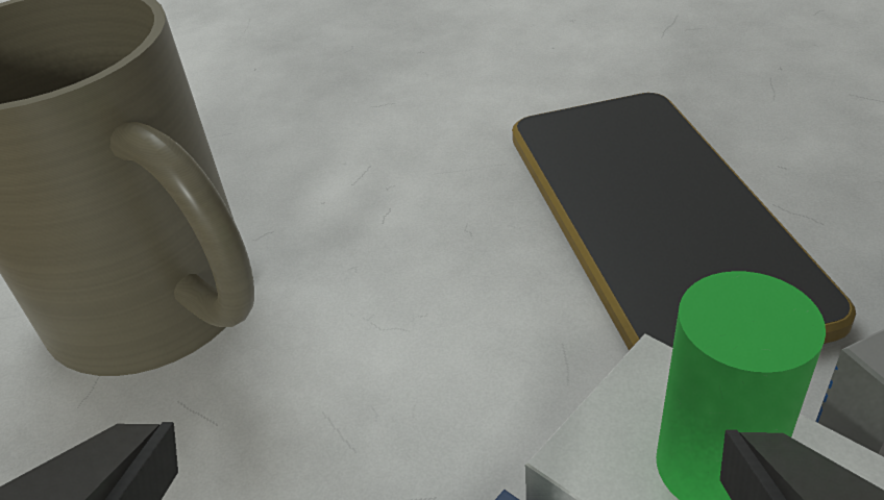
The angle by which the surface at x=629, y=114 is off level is 0°.
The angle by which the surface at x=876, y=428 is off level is 90°.
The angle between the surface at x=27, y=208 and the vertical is 0°.
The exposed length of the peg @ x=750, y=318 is 48 millimetres.
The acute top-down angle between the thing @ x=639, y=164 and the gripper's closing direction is 76°.
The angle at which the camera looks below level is 41°.
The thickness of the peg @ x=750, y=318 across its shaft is 26 millimetres.
